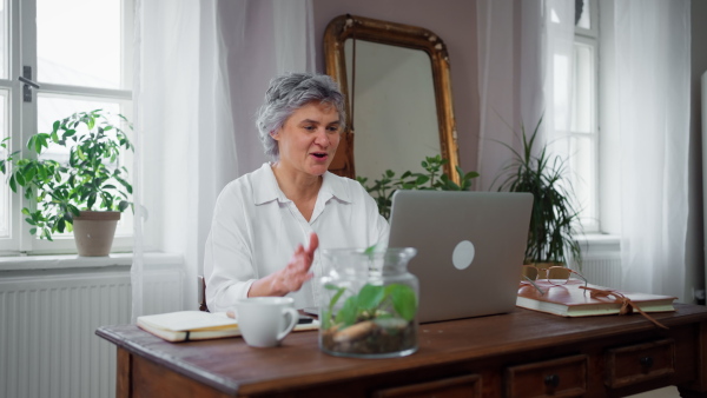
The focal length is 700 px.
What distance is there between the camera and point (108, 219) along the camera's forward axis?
260cm

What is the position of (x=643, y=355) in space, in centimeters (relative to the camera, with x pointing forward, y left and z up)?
(156, -65, -35)

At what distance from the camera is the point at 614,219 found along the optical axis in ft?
14.8

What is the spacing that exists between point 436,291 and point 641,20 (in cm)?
334

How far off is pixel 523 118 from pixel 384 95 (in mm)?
881

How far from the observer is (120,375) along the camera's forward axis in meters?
1.36

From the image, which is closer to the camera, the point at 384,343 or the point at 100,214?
the point at 384,343

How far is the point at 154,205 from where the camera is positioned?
2512mm

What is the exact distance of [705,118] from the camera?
14.1 ft

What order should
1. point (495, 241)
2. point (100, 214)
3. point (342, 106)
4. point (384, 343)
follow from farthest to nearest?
point (100, 214) → point (342, 106) → point (495, 241) → point (384, 343)

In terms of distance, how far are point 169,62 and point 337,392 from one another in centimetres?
180

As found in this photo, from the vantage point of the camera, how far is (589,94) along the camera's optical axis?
15.0ft

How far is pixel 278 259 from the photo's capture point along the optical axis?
6.47 feet

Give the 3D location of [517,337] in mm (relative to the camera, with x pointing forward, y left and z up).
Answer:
(1359, -320, -270)

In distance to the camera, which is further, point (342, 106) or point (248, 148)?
point (248, 148)

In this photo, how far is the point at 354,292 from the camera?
114cm

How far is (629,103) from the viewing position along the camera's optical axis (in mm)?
4086

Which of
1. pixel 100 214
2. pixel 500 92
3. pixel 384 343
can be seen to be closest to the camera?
pixel 384 343

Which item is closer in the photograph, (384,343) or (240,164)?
(384,343)

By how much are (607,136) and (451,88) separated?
155 centimetres

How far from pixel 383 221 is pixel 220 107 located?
0.83 meters

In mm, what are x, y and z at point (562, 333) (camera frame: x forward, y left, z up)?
(1408, -422, -272)

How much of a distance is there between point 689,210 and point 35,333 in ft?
12.5
